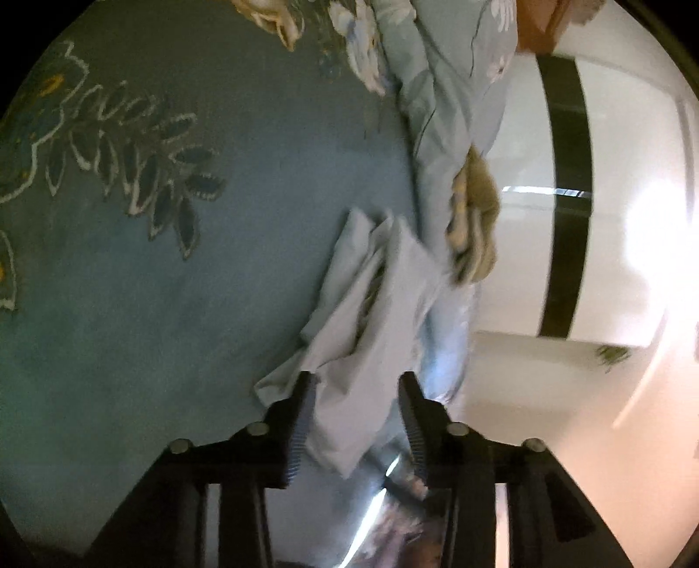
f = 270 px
sensor-to-surface at <229, 96> distance: 127 mm
the surface at <229, 96> / the surface at <322, 241> distance: 154 mm
the surface at <412, 112> camera range: 342 mm
the surface at <284, 377> vs the surface at <183, 172> nearer: The surface at <183, 172>
distance from the surface at <254, 257> to the surface at <183, 172>: 77 mm
the surface at <322, 241> depth value: 244 mm
the surface at <254, 257> camera range: 175 mm
camera-to-surface at <515, 221> distance: 1283 mm
